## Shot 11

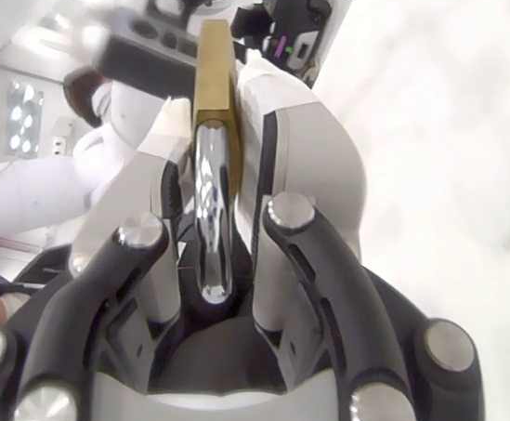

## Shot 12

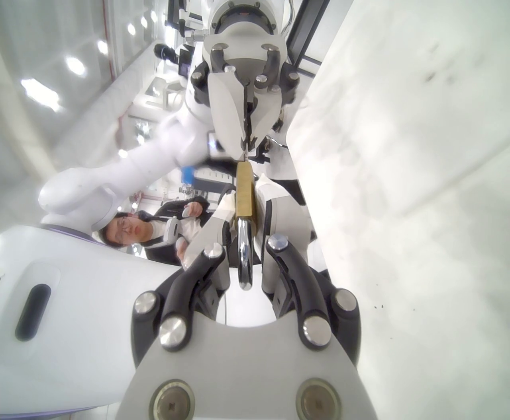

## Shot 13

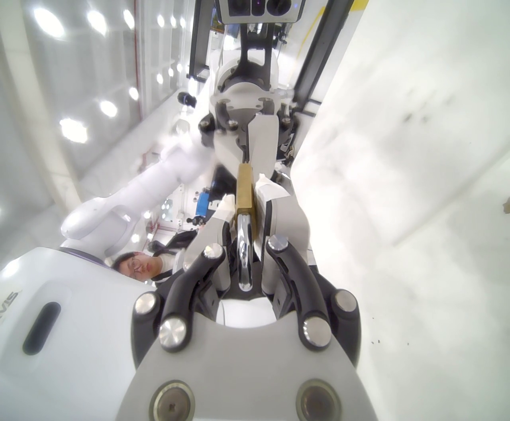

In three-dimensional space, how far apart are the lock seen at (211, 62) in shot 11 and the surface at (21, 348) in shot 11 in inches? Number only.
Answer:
2.9
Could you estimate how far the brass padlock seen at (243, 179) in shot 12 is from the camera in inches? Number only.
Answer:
4.3
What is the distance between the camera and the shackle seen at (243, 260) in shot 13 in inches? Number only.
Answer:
3.7
